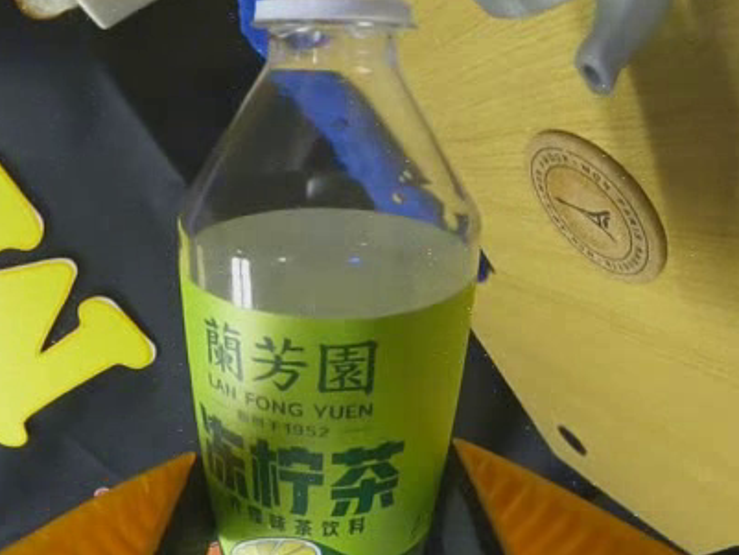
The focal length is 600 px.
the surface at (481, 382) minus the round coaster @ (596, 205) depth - 46.8 cm
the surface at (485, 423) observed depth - 78.6 cm
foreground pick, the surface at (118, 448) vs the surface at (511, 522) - the surface at (511, 522)
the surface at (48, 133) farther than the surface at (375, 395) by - 40.2 cm
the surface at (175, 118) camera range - 53.2 cm
